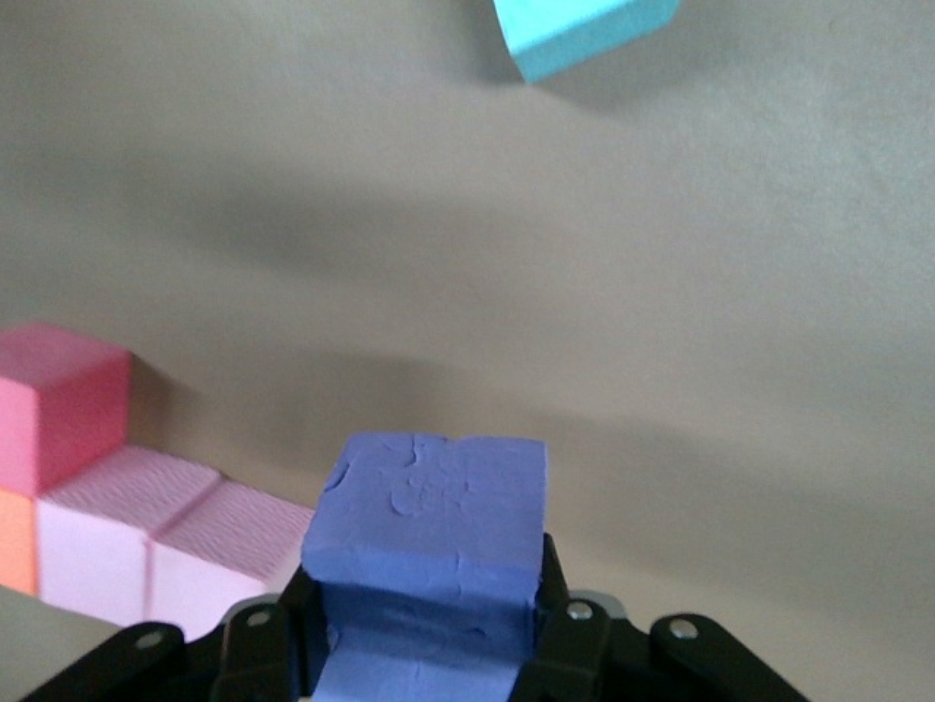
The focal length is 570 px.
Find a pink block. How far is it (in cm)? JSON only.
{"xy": [63, 379], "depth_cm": 27.0}
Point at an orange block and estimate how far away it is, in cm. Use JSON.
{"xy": [18, 511], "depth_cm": 27.3}
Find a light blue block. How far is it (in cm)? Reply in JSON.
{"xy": [552, 35], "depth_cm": 18.2}
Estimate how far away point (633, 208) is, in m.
0.239
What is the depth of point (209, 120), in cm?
26.0
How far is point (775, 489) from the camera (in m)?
0.263
